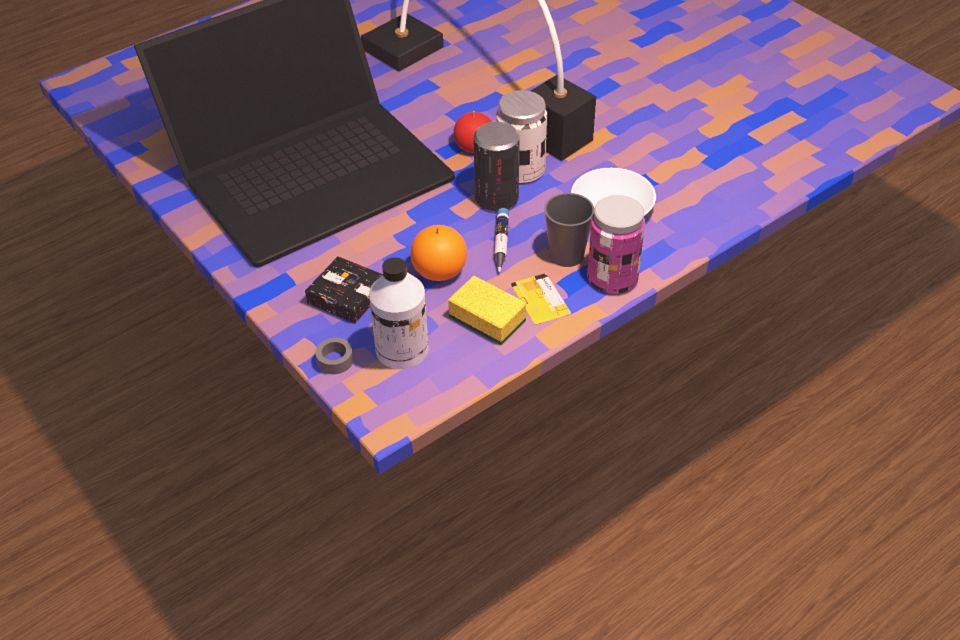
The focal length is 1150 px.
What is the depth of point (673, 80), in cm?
193.3
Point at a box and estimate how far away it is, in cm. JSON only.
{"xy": [343, 289], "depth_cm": 156.0}
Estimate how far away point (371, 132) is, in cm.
182.3
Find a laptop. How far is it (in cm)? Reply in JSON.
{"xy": [283, 124], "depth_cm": 180.5}
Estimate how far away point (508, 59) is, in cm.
198.3
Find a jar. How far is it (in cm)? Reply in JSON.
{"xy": [616, 244], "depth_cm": 151.1}
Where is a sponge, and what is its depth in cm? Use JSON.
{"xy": [487, 310], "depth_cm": 151.6}
